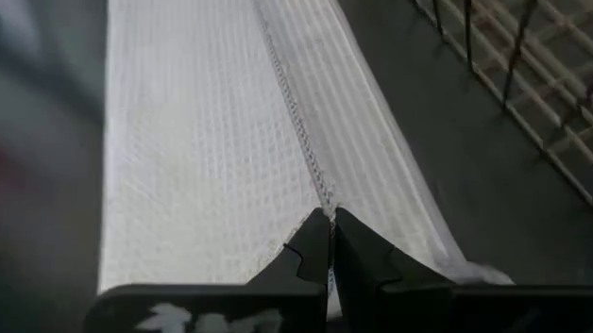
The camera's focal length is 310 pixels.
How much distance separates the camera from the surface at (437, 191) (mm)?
~148 mm
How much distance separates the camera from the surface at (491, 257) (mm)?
~134 mm
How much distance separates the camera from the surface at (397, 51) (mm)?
~178 mm
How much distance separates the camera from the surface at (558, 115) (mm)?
~144 mm
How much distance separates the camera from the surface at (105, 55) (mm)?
~243 mm
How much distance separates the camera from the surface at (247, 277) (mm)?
~157 mm
